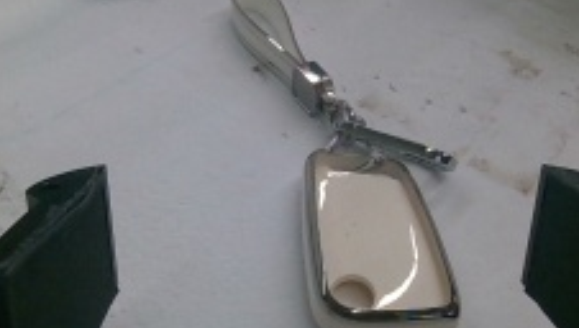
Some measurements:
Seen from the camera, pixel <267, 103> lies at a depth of 23.1 cm.
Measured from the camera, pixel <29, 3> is 28.4 cm away.
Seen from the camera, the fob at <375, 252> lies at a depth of 16.5 cm.
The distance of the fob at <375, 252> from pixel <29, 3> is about 22.6 cm.
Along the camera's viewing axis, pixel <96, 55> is 25.3 cm out.
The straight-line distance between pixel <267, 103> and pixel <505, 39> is 12.0 cm.
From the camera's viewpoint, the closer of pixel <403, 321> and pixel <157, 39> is pixel <403, 321>.
